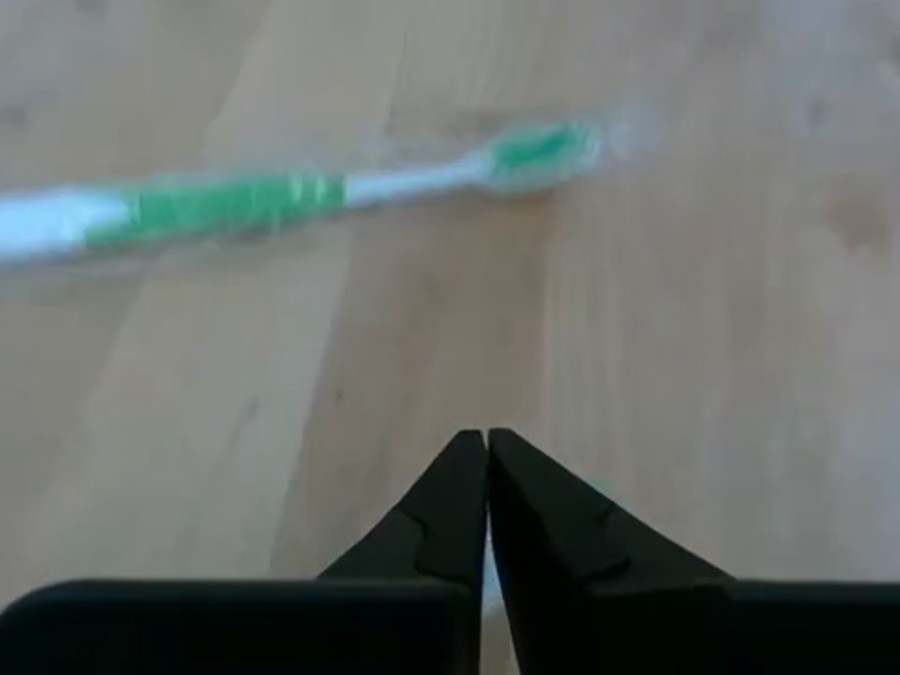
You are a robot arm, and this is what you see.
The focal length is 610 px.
Relative to my fingertips, how far to the side is the green-white toothbrush at (195, 203)? Use m. Answer: left: 0.068 m
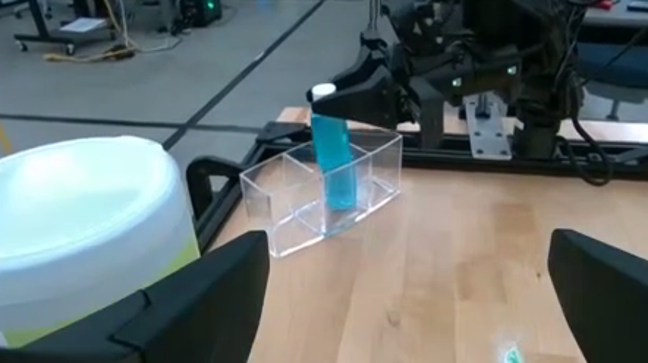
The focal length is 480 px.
Relative to my fingertips, how far to the side is the teal tube at (332, 155)? Use m. Answer: left: 0.042 m
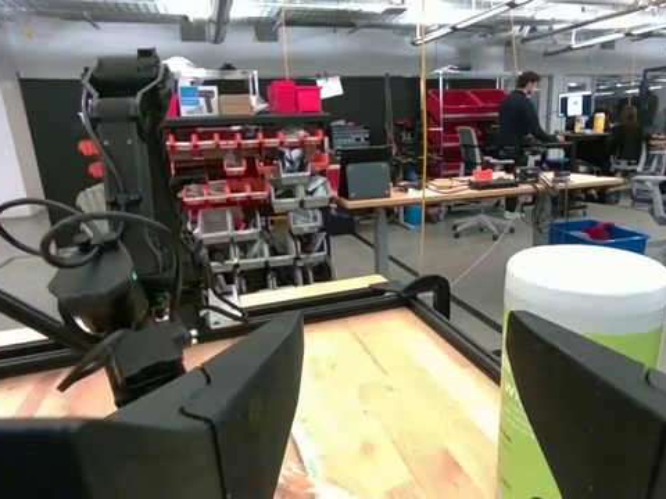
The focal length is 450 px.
Relative to my fingertips, how far to the side is the white lid at (590, 273)? Use m. Answer: right: 0.142 m
